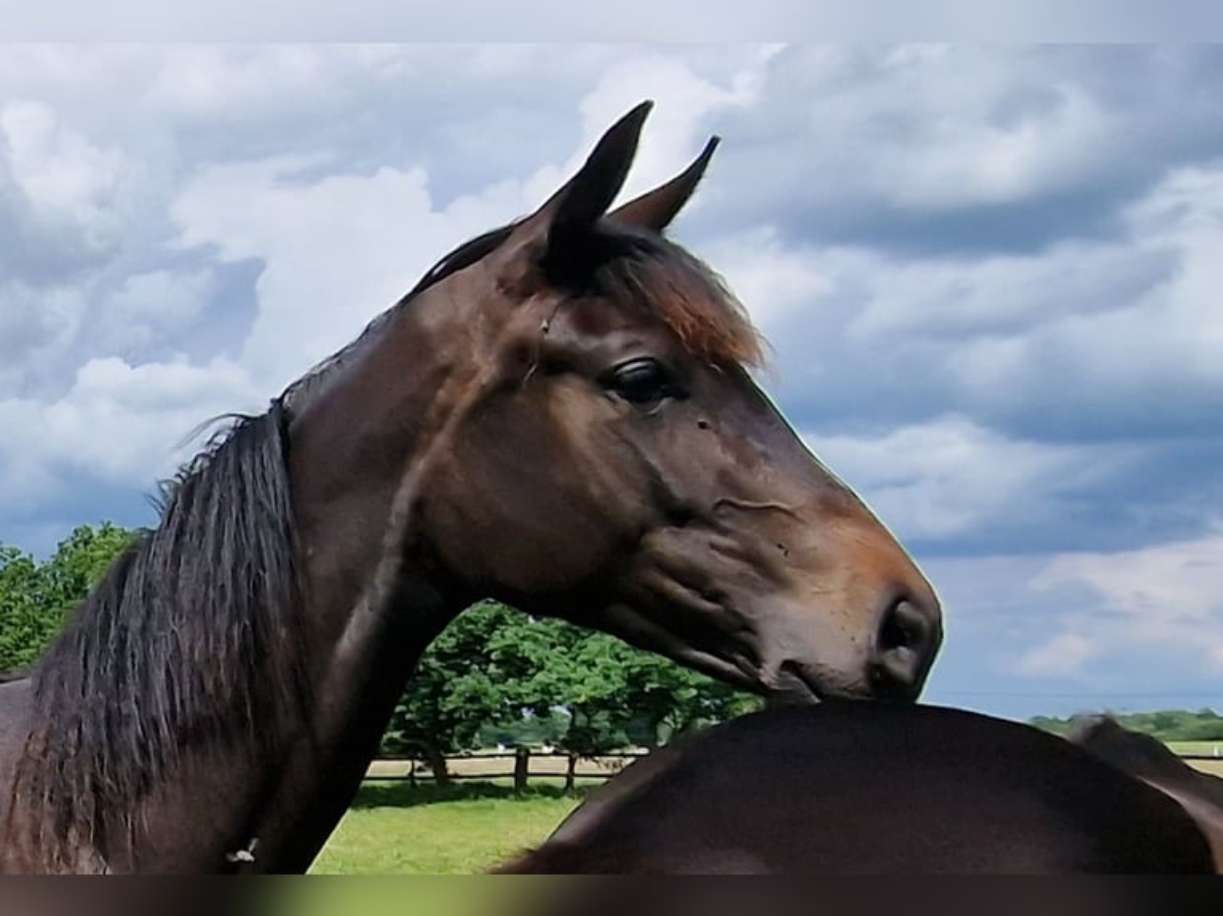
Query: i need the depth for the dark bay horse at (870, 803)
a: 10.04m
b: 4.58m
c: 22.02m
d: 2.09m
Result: d
